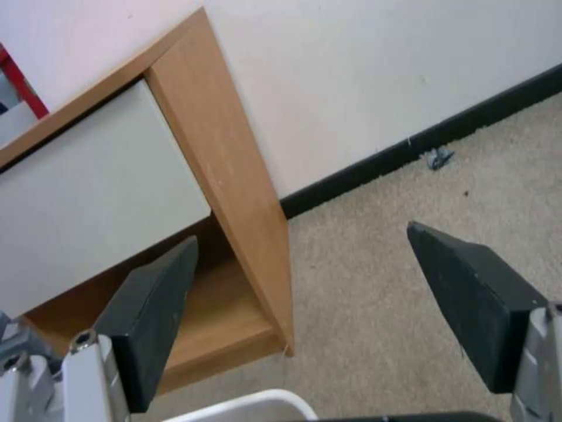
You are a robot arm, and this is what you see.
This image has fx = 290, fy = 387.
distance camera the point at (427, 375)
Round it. 44 centimetres
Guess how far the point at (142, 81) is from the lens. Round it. 31 centimetres
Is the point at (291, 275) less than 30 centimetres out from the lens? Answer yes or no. no
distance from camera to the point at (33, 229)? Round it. 39 centimetres
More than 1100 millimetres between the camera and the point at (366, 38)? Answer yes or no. no
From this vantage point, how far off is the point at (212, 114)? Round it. 46 centimetres
